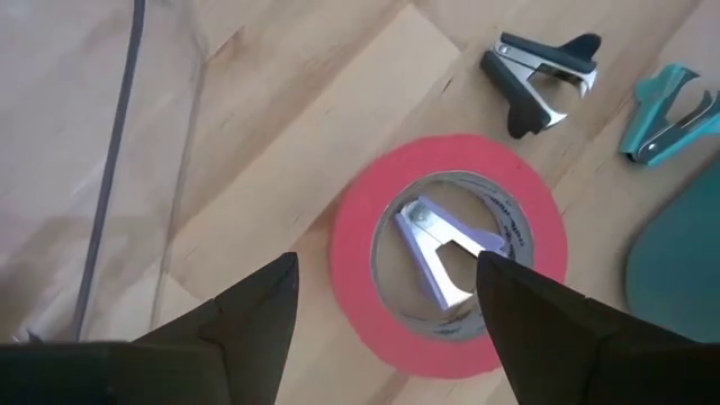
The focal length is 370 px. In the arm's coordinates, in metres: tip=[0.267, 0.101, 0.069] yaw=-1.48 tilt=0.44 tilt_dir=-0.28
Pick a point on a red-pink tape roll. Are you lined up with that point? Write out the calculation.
Red-pink tape roll: at (371, 294)
Spot straight below the gripper: (359, 252)
Error right in the image ≈ 0.006 m
Error up in the image ≈ -0.020 m
Image right, in the arm's axes = (cos(yaw), sin(yaw)) = (cos(-1.48), sin(-1.48)) = (0.091, -0.996)
Image up, in the arm's axes = (-sin(yaw), cos(yaw)) = (0.996, 0.091)
Move = error right × image right + error up × image up = 0.006 × (0.091, -0.996) + (-0.020) × (0.996, 0.091) = (-0.019, -0.008) m
Goal = tip + move = (0.267, 0.101) + (-0.019, -0.008) = (0.248, 0.093) m
Distance to move = √((-0.019)² + (-0.008)²) = 0.021 m
Lined up (within 0.02 m)? 0.021 ≥ 0.02, so no
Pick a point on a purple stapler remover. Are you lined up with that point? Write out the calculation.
Purple stapler remover: at (424, 232)
Spot straight below the gripper: (359, 252)
Error right in the image ≈ 0.035 m
Error up in the image ≈ 0.008 m
Image right, in the arm's axes = (cos(yaw), sin(yaw)) = (cos(-1.48), sin(-1.48)) = (0.091, -0.996)
Image up, in the arm's axes = (-sin(yaw), cos(yaw)) = (0.996, 0.091)
Move = error right × image right + error up × image up = 0.035 × (0.091, -0.996) + 0.008 × (0.996, 0.091) = (0.011, -0.034) m
Goal = tip + move = (0.267, 0.101) + (0.011, -0.034) = (0.278, 0.067) m
Distance to move = √(0.011² + (-0.034)²) = 0.036 m
Lined up (within 0.02 m)? 0.036 ≥ 0.02, so no
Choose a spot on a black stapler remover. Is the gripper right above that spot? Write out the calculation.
Black stapler remover: at (516, 86)
Spot straight below the gripper: (359, 252)
Error right in the image ≈ 0.085 m
Error up in the image ≈ 0.085 m
Image right, in the arm's axes = (cos(yaw), sin(yaw)) = (cos(-1.48), sin(-1.48)) = (0.091, -0.996)
Image up, in the arm's axes = (-sin(yaw), cos(yaw)) = (0.996, 0.091)
Move = error right × image right + error up × image up = 0.085 × (0.091, -0.996) + 0.085 × (0.996, 0.091) = (0.092, -0.077) m
Goal = tip + move = (0.267, 0.101) + (0.092, -0.077) = (0.359, 0.024) m
Distance to move = √(0.092² + (-0.077)²) = 0.120 m
Lined up (within 0.02 m)? 0.120 ≥ 0.02, so no
